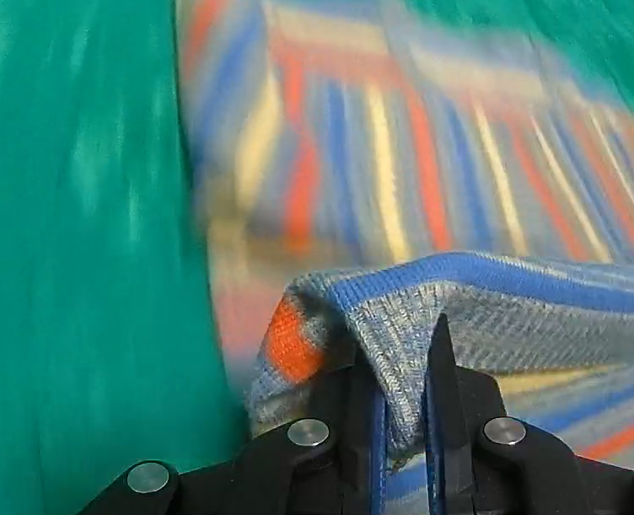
- Is the spot at <88, 413> less than 7.3 centimetres out from the lens?
- no
- How far from the spot at <157, 114> is the spot at <386, 192>? Use a full sentence.
- A straight line from the spot at <386, 192> to the spot at <157, 114> would be 12.0 centimetres long.
- In this photo, does the spot at <265, 246> lie less than 15 centimetres from the point the shot was taken from?
- no
- Is distance camera to the spot at <488, 422> smaller than 4 centimetres?
- no
- Range to the spot at <386, 192>? Use a full sentence.
- The scene depth at the spot at <386, 192> is 25.7 centimetres.
- Depth of the spot at <491, 120> from the viewer? Use a full sentence.
- The picture puts the spot at <491, 120> at a depth of 32.3 centimetres.
